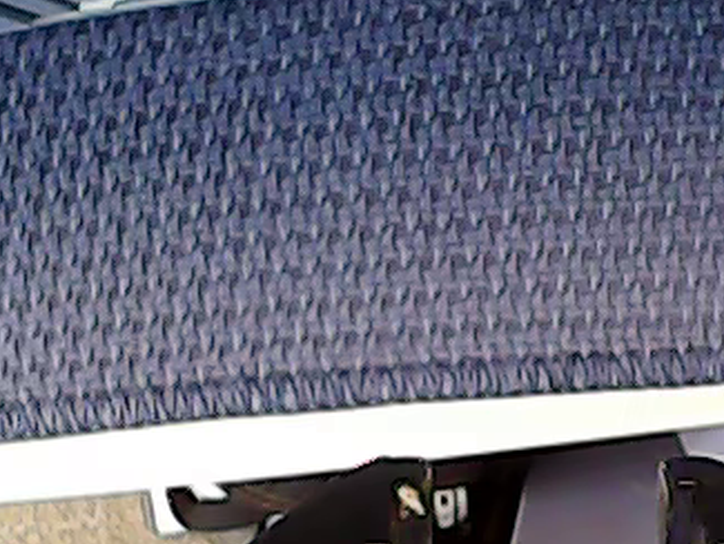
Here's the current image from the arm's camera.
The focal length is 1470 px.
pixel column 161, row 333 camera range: 31.2 cm
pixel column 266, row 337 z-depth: 31.0 cm
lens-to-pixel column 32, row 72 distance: 30.8 cm
